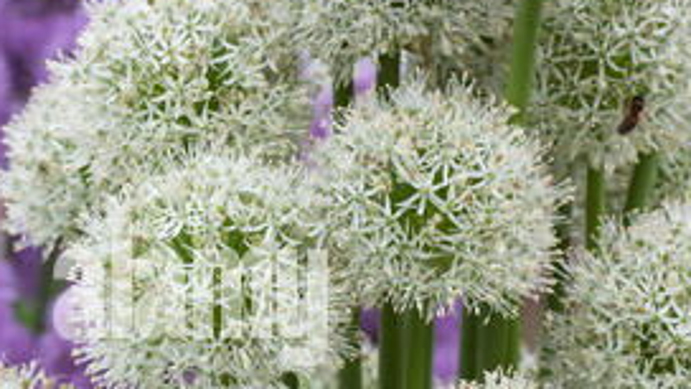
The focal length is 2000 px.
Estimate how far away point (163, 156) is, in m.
0.82
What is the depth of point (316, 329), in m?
0.78
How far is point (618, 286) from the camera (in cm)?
83.4
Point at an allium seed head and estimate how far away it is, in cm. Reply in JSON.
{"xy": [204, 286], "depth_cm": 76.1}
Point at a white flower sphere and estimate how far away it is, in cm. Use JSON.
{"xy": [148, 100], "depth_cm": 81.9}
